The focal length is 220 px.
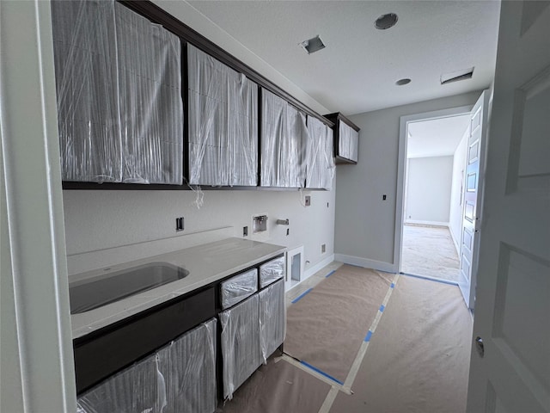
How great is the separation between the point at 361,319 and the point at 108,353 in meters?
2.11

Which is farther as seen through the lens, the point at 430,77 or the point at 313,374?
the point at 430,77

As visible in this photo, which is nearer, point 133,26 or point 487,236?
point 487,236

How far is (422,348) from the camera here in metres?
1.87

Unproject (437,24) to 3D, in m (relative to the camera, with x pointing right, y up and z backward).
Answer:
(1.19, 1.33, -1.64)

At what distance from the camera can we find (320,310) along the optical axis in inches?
93.4

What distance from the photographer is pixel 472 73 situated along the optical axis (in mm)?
2328

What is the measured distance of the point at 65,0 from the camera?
83cm

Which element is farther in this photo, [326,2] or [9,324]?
[326,2]

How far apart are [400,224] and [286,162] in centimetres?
221

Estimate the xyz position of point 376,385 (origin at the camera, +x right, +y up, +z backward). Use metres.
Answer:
(0.69, -1.21, -1.51)

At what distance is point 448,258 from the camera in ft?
13.7

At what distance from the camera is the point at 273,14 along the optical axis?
156cm

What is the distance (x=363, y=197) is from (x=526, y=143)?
125 inches

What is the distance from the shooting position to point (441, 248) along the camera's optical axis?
16.0 feet

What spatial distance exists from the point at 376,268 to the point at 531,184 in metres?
3.34

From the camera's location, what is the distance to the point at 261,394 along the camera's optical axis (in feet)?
4.68

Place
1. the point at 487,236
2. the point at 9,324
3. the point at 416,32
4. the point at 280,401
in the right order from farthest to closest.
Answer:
the point at 416,32
the point at 280,401
the point at 487,236
the point at 9,324

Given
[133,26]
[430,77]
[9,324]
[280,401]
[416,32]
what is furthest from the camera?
[430,77]

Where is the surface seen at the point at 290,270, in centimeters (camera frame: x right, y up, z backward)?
(20, -80, -281)

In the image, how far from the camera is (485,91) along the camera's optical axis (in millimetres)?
2252

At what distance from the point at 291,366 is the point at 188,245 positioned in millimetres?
1160

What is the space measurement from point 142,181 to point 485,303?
1401mm
